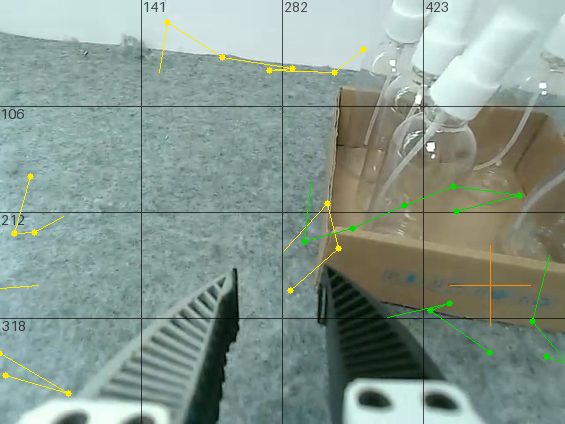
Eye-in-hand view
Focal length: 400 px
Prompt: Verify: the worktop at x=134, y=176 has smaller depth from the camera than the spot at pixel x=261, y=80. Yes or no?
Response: Yes

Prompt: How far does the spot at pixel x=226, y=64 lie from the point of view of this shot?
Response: 0.471 m

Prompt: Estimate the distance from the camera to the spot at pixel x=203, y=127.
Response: 0.390 m

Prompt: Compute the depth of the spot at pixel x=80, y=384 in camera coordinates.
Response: 0.216 m

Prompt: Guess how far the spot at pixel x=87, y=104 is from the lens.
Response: 0.401 m

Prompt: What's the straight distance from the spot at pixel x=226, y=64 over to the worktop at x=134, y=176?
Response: 0.207 m

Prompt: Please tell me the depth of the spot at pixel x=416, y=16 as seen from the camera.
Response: 0.249 m

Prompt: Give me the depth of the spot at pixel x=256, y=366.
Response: 0.226 m

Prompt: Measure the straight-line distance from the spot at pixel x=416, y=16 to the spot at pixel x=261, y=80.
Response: 0.235 m

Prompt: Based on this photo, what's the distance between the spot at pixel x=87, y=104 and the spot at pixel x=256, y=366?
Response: 0.319 m

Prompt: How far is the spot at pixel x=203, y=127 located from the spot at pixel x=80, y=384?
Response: 0.250 m

